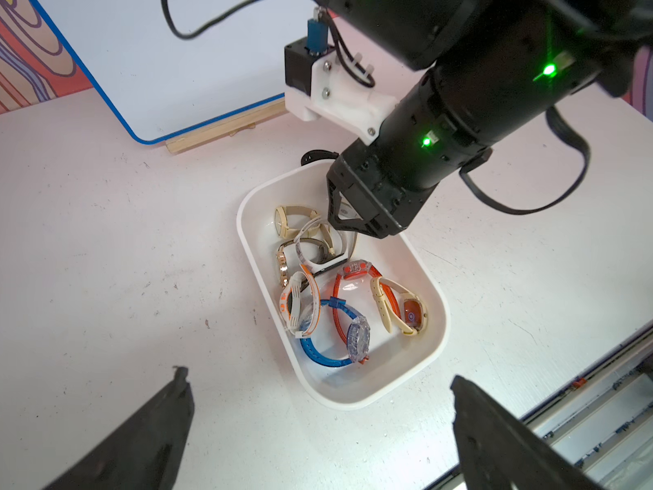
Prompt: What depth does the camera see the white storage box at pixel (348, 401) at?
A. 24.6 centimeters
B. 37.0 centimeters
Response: A

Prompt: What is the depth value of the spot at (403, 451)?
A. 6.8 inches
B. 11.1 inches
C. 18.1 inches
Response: B

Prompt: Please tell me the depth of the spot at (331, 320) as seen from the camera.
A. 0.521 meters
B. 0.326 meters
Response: B

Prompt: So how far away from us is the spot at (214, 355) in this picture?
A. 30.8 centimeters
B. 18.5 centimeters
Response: A

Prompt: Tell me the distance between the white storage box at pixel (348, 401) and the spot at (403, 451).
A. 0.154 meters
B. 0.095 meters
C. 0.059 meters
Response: B

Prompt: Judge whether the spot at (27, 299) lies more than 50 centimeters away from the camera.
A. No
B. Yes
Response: A

